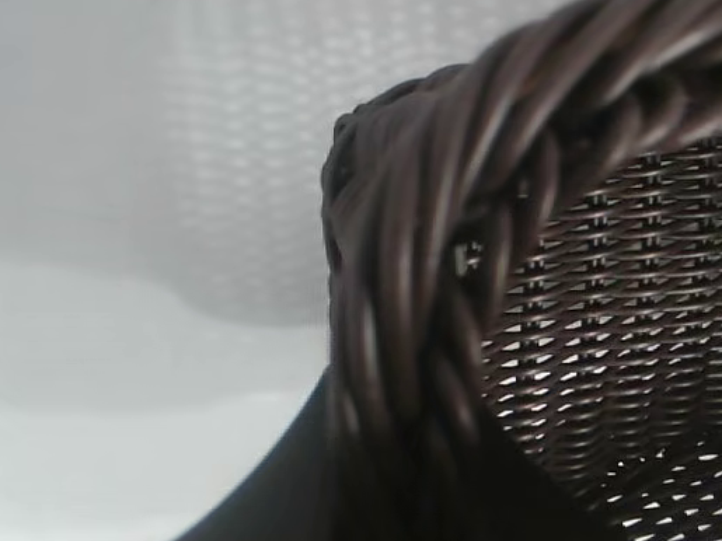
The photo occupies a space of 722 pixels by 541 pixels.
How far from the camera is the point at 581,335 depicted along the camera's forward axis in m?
0.220

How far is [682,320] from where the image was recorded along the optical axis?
22.9 centimetres

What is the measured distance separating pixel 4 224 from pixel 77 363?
53mm

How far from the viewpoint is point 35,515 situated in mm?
269

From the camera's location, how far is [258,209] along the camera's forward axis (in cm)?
25.9

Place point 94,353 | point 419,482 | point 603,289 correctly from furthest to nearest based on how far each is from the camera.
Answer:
point 94,353
point 603,289
point 419,482

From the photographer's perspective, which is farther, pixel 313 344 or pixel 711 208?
pixel 313 344

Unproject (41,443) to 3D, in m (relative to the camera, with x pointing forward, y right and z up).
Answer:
(0.263, -0.111, -0.060)

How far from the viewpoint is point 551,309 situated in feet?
0.710

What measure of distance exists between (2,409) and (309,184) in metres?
0.129

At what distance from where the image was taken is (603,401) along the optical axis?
22.7 centimetres

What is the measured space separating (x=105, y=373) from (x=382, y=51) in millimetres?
150

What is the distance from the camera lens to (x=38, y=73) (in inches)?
9.10

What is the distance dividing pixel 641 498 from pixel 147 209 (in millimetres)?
189

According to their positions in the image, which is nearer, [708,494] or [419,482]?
[419,482]

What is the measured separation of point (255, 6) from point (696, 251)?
16.3 centimetres

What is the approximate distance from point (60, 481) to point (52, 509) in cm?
1.1

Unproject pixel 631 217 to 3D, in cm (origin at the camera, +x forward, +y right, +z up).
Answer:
(21.5, 8.2, 1.6)

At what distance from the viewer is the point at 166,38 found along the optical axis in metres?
0.237

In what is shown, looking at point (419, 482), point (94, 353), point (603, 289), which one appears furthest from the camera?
point (94, 353)

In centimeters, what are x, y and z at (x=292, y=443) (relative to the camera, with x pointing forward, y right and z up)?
(9.3, -0.9, -2.2)

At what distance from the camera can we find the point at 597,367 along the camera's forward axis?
22.4 cm

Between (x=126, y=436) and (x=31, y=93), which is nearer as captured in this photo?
(x=31, y=93)
